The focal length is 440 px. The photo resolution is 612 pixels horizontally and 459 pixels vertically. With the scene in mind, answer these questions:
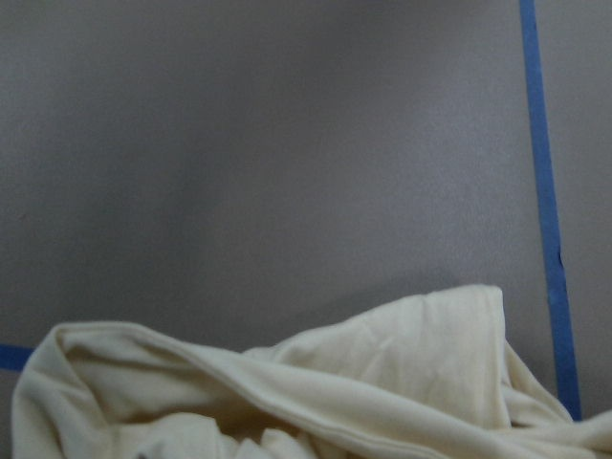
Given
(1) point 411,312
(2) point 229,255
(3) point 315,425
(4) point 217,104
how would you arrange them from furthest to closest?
(4) point 217,104
(2) point 229,255
(1) point 411,312
(3) point 315,425

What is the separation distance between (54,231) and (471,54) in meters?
0.258

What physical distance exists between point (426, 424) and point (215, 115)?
0.187m

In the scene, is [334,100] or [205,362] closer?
[205,362]

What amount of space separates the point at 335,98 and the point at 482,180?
9.4cm

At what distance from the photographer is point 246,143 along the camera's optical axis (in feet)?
0.795

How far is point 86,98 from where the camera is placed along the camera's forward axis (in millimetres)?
249

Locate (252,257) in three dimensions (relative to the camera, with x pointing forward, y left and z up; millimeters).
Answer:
(217, 27, -15)

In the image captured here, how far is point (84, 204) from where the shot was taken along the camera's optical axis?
0.224m

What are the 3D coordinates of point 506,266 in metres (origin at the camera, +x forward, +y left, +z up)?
(0.221, -0.099, -0.019)

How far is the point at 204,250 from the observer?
0.218m

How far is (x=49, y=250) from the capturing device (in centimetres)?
21.4

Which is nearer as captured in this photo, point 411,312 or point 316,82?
point 411,312

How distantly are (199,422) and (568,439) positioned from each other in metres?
0.144

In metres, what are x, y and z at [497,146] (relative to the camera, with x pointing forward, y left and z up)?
(0.248, -0.107, 0.046)

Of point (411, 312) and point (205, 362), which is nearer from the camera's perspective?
point (205, 362)

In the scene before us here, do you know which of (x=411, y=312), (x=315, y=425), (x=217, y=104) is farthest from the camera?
(x=217, y=104)

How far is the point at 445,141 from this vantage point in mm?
248

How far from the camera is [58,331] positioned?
175 millimetres

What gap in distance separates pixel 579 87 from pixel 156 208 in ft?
0.842

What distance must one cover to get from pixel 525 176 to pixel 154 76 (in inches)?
8.56

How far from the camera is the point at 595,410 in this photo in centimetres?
19.7

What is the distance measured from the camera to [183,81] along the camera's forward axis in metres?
0.257
